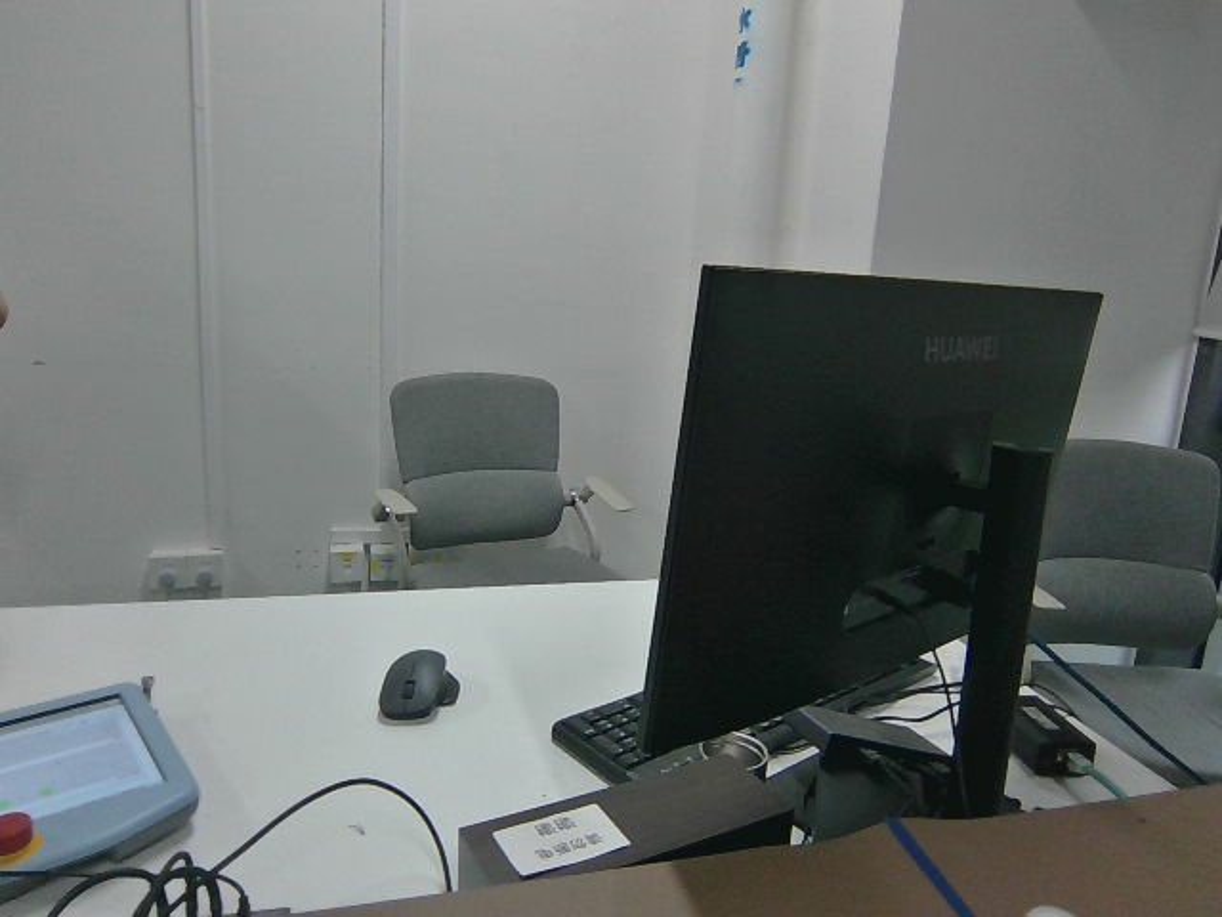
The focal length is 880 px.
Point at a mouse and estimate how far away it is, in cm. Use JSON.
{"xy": [417, 686], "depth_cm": 86.1}
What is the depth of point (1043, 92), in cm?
188.5
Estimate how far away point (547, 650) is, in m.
1.016
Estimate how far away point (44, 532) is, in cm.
216.1
